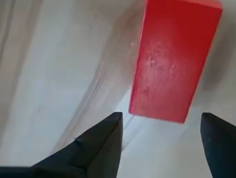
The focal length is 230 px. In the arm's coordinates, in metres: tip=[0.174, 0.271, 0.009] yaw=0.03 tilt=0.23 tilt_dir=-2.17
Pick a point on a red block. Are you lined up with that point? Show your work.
Red block: at (175, 55)
Spot straight below the gripper: (166, 117)
Offset right in the picture ≈ 0.003 m
Offset up in the picture ≈ 0.034 m
Picture right, in the arm's axes = (cos(yaw), sin(yaw)) = (cos(0.03), sin(0.03)) = (1.000, 0.030)
Picture up, in the arm's axes = (-sin(yaw), cos(yaw)) = (-0.030, 1.000)
Move = offset right × picture right + offset up × picture up = 0.003 × (1.000, 0.030) + 0.034 × (-0.030, 1.000) = (0.002, 0.034) m
Goal = tip + move = (0.174, 0.271) + (0.002, 0.034) = (0.176, 0.305) m
Distance to move = √(0.002² + 0.034²) = 0.034 m
Lined up (within 0.02 m)? 0.034 ≥ 0.02, so no
